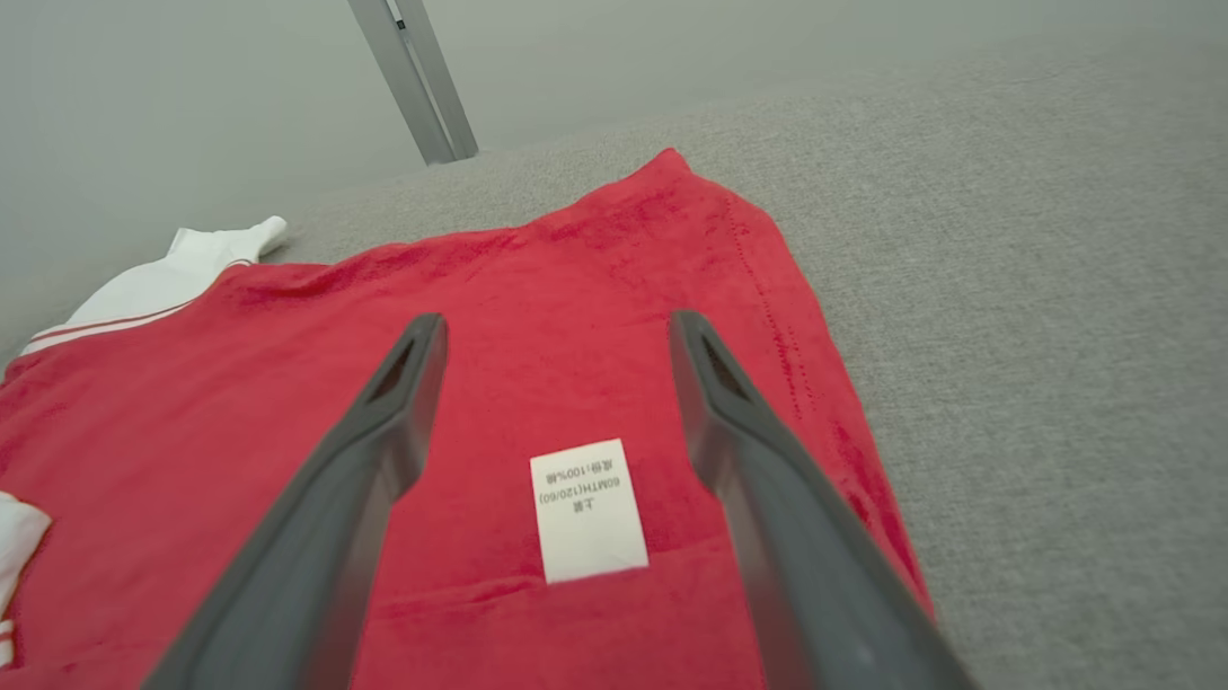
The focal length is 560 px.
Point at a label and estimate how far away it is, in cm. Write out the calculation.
Position in the image: (589, 512)
Edges: (537, 521), (635, 501)
Size in the image = sqrt((635 - 537)**2 + (521 - 501)**2) = 100 px
True size ~ 2.7 cm
Distance = focal length * true size / size in the image = 560 * 2.7 / 100 = 15.1 cm
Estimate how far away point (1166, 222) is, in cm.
18.2
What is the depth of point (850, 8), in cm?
57.3
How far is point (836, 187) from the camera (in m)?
0.242
